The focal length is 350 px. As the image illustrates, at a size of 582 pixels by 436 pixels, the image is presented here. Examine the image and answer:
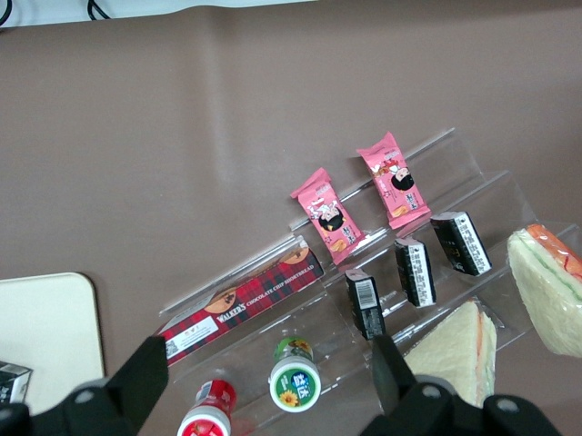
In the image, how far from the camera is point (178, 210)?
1.760ft

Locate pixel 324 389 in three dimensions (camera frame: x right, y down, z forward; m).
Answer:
(0.044, 0.261, 0.532)

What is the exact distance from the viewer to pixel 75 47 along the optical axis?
1.756 ft

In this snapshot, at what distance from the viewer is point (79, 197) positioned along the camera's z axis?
1.750 ft

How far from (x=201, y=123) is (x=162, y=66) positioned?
107 mm

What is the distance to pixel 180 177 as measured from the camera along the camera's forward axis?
1.762ft

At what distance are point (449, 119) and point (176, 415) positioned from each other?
62.5 centimetres

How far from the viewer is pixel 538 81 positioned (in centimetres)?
54.9

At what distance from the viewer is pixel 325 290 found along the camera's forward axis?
52.5cm

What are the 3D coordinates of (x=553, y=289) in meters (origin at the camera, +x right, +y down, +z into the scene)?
(0.254, 0.070, 0.342)

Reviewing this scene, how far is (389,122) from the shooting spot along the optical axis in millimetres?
544

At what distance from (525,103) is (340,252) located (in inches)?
15.14

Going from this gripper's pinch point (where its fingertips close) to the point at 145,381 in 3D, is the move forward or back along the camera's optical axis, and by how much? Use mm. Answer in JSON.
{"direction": "back", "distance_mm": 36}

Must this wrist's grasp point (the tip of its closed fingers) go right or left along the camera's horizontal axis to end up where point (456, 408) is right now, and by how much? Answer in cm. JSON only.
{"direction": "right", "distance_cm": 5.3}

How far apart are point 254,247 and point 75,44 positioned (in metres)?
0.418

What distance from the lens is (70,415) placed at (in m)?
0.089

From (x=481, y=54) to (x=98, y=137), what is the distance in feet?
2.005

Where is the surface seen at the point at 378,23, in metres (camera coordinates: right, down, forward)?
(0.131, -0.307, 0.544)

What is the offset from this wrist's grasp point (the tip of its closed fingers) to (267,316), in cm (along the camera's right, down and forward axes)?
(-3.1, 9.4, 37.2)

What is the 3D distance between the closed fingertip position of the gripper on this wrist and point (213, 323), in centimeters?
29.9

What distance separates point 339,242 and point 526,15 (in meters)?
0.472

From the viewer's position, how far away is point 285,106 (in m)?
0.541
